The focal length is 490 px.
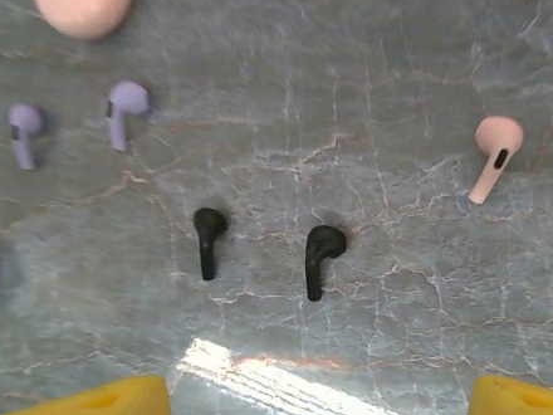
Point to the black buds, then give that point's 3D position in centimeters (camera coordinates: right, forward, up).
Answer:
(318, 258), at (1.7, 19.8, -2.1)

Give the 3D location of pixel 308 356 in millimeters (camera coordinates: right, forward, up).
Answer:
(14, 211, -64)

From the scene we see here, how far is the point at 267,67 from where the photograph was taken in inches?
8.51

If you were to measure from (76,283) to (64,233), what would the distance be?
26mm

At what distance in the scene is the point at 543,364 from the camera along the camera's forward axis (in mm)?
176

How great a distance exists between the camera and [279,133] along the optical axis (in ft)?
0.704

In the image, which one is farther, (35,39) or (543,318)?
(35,39)

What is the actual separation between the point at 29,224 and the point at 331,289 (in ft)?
0.549

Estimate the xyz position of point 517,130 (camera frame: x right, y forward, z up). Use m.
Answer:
(0.086, 0.170, 0.028)

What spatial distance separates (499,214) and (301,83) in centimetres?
9.7

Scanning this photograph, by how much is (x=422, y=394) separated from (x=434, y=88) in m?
0.123

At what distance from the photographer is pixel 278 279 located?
21.6 cm

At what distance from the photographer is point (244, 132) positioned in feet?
0.725

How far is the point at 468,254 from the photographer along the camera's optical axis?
0.186 m

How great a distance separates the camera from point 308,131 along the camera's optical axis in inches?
8.25

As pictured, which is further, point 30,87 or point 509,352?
point 30,87

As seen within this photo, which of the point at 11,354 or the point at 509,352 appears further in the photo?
the point at 11,354

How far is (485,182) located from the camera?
17.5cm
